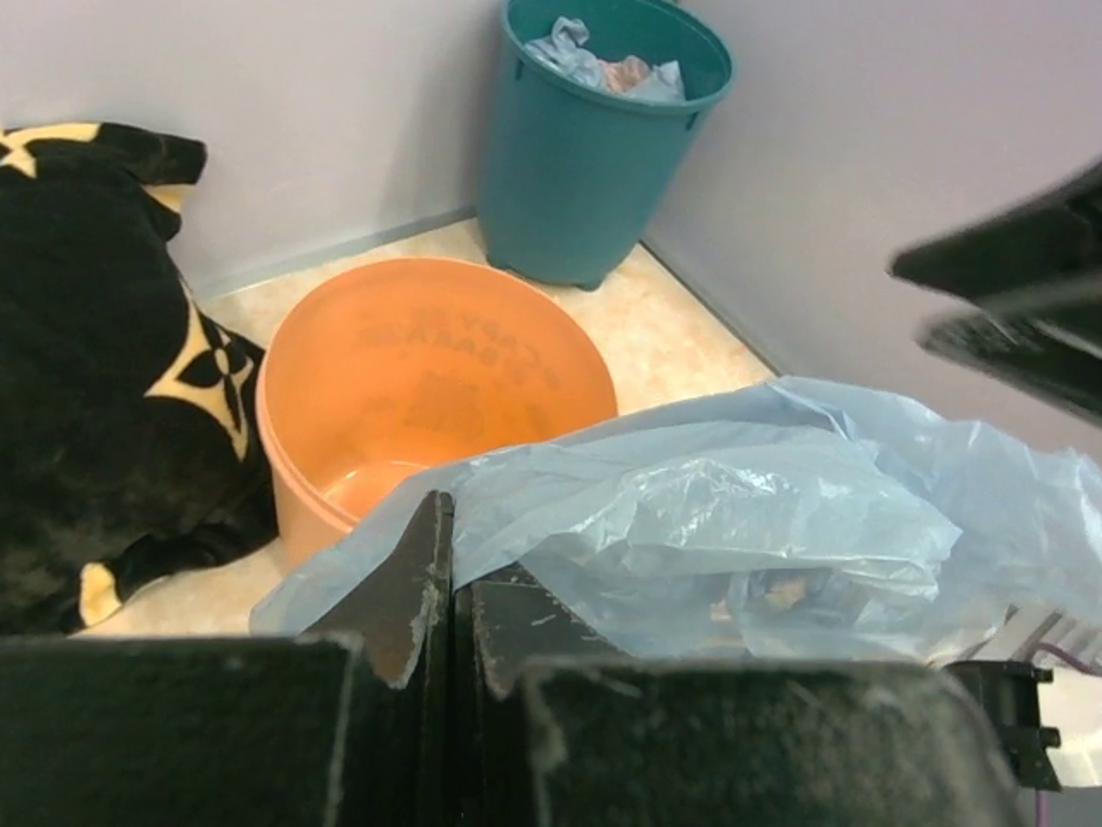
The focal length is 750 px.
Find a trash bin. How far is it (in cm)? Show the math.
Position in the image: (586, 147)
Edge pixels: (491, 126), (684, 152)
Size in the image = √((684 - 491)² + (152 - 126)²) = 195 px
Real size ≈ 20.0 cm
Depth = focal length × real size / size in the image = 750 × 20.0 / 195 = 76.9 cm
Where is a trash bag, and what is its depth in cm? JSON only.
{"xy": [784, 517], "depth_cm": 12.5}
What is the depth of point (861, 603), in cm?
13.0
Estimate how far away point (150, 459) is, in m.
0.565
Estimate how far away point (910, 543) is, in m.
0.127
